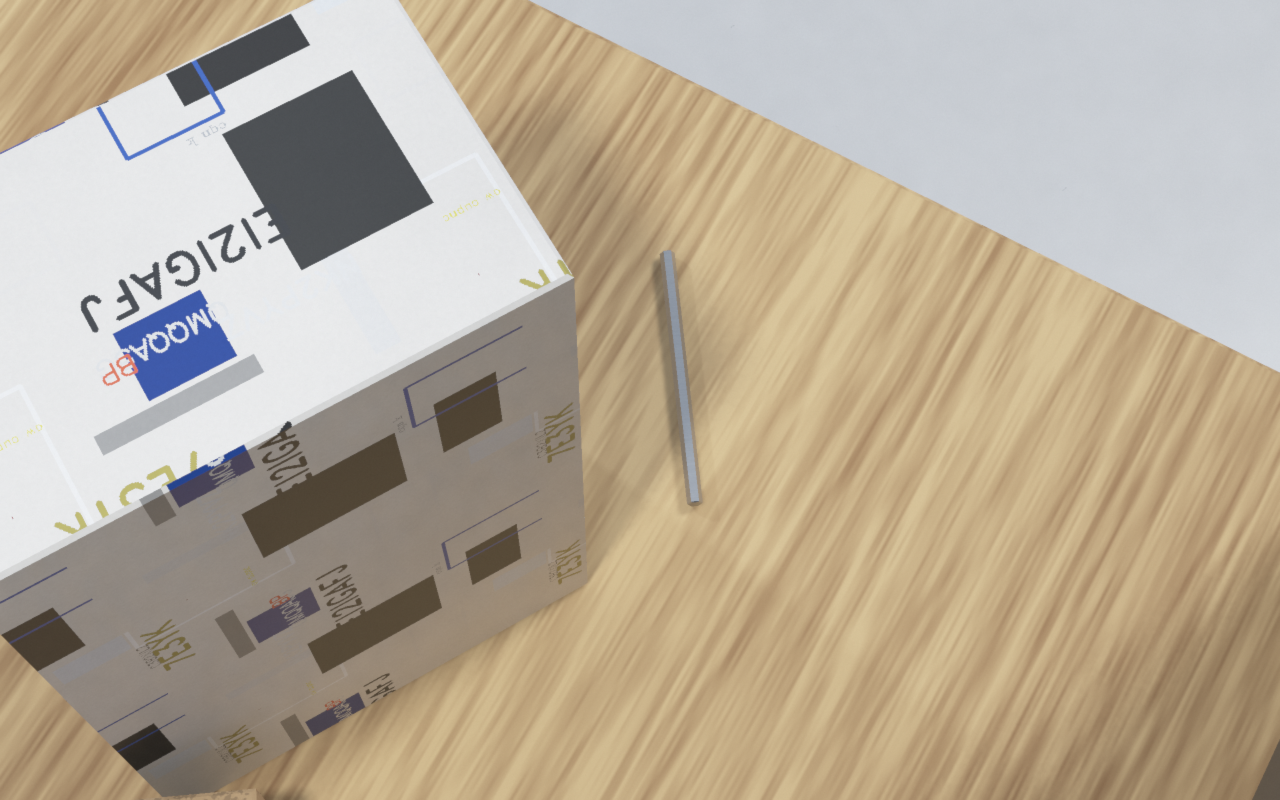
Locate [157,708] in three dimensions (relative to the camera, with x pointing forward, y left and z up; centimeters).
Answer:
(40.3, 9.0, -5.8)

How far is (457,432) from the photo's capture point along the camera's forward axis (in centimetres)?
36.5

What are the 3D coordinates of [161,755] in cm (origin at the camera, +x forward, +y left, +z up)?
(42.8, 9.5, -7.1)

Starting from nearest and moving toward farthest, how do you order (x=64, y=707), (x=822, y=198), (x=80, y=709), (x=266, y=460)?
(x=266, y=460), (x=80, y=709), (x=64, y=707), (x=822, y=198)

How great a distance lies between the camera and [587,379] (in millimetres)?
507

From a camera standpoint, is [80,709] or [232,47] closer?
[232,47]

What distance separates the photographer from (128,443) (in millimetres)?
324

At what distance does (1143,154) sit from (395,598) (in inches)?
49.63

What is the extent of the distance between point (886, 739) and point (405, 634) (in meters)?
0.110

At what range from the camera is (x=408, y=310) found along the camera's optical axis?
332 mm

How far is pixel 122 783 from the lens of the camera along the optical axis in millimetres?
471

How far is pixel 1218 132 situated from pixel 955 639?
1.197 m

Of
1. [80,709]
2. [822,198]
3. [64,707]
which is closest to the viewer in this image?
[80,709]

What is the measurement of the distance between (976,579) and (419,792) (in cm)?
13.4

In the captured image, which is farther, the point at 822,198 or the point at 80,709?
the point at 822,198

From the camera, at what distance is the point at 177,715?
412 millimetres

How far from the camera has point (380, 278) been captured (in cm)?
33.4

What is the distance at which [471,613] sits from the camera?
1.507 ft

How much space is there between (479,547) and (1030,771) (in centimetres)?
13.8

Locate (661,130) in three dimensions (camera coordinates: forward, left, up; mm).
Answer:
(532, -5, 66)

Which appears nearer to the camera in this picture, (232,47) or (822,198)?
(232,47)

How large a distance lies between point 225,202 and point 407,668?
15.9 cm

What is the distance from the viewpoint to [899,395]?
1.662ft
